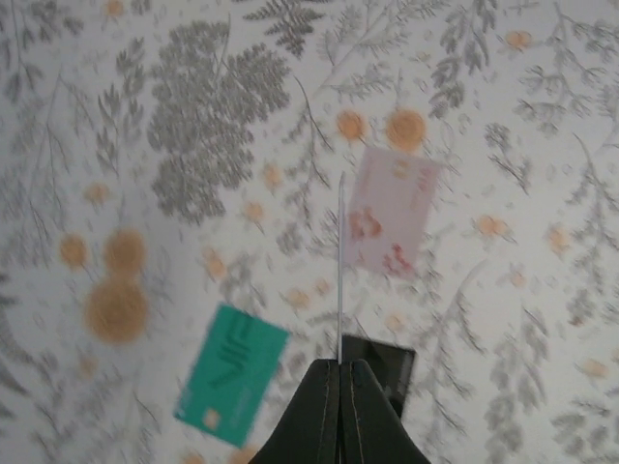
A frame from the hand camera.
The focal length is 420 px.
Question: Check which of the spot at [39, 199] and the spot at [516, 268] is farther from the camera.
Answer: The spot at [39, 199] is further.

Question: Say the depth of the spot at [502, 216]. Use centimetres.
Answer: It's 28.1 cm away.

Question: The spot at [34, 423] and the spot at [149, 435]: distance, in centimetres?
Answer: I get 8.4 cm.

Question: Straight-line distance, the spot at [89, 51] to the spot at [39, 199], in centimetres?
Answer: I'd say 11.9 cm.

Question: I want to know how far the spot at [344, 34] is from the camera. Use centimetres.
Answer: 30.6 cm.

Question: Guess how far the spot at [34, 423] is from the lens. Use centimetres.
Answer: 30.3 cm or so.

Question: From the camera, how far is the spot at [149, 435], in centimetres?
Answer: Close to 29.3 cm.

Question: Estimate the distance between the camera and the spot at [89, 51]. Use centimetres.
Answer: I'd estimate 32.7 cm.

